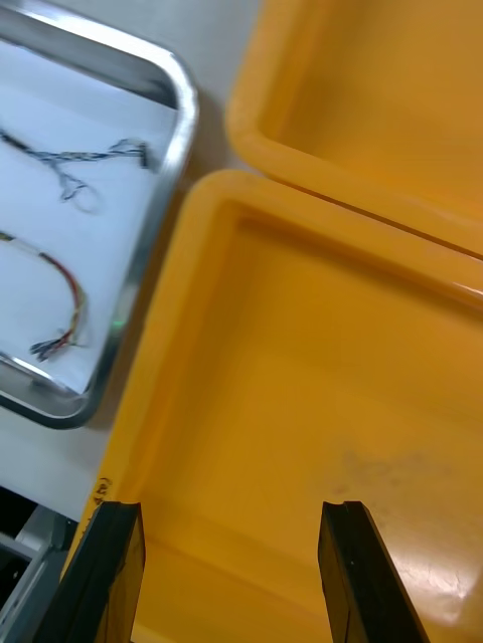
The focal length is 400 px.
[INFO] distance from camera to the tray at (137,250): 24.7 centimetres
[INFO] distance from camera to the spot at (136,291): 25.2 centimetres
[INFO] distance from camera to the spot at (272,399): 28.3 centimetres
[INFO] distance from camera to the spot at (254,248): 26.4 centimetres
